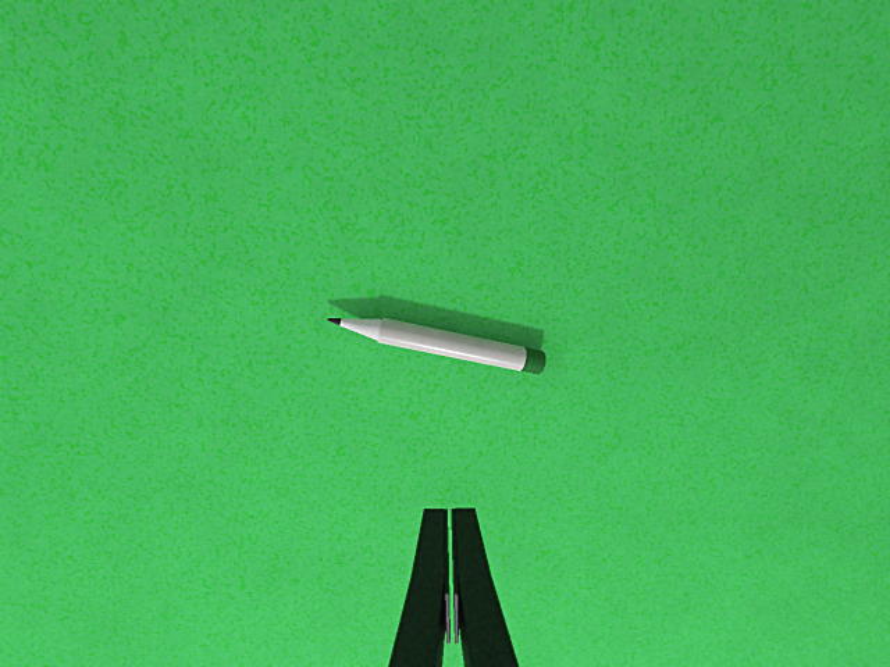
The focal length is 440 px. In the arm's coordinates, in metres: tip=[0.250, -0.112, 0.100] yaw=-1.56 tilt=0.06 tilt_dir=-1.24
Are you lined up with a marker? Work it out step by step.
Marker: at (447, 343)
Spot straight below the gripper: (431, 344)
Gap right in the picture: about 0.008 m
Gap up in the picture: about 0.000 m
Picture right, in the arm's axes = (cos(yaw), sin(yaw)) = (cos(-1.56), sin(-1.56)) = (0.011, -1.000)
Picture up, in the arm's axes = (-sin(yaw), cos(yaw)) = (1.000, 0.011)
Move = gap right * picture right + gap up * picture up = 0.008 * (0.011, -1.000) + 0.000 * (1.000, 0.011) = (0.000, -0.008) m
Goal = tip + move = (0.250, -0.112) + (0.000, -0.008) = (0.250, -0.120) m
Length of the move = sqrt(0.000^2 + (-0.008)^2) = 0.008 m
Lined up (within 0.02 m)? 0.008 < 0.02, so yes
